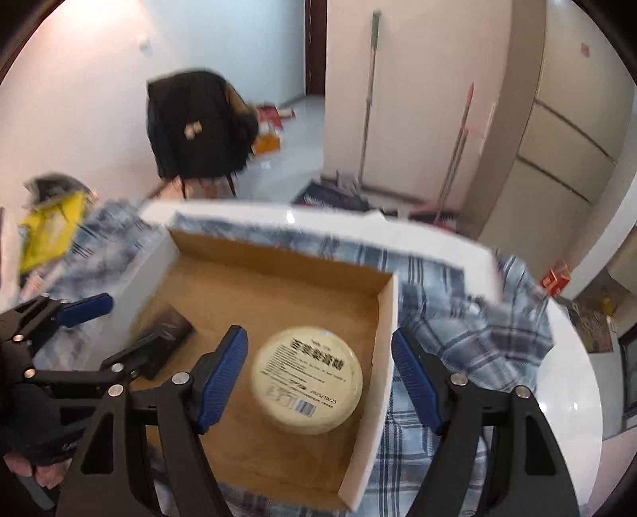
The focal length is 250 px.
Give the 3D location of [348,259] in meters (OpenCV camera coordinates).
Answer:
(0.034, -0.007, 0.263)

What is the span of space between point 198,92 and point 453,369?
1.40 metres

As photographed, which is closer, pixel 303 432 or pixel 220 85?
pixel 303 432

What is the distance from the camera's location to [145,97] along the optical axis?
1.11 m

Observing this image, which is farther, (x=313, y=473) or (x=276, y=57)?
(x=276, y=57)

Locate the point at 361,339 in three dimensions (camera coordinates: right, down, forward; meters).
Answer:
(0.037, 0.063, 0.200)

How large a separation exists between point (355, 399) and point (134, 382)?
197 millimetres

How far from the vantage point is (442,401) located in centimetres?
6.1

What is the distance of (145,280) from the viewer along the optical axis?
20.7 cm

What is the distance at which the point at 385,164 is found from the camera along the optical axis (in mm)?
1348

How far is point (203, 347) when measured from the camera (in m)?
0.19

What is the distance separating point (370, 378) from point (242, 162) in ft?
4.51

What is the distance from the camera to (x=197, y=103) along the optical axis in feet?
3.05

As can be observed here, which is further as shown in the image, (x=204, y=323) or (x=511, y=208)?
(x=511, y=208)

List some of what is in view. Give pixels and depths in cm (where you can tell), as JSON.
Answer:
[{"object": "round cream tin", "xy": [307, 382], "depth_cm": 13.4}, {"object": "white table", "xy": [573, 398]}]

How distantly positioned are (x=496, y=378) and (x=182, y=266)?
0.33m

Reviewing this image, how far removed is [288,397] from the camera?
127 mm

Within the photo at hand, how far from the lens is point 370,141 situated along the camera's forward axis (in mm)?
1273
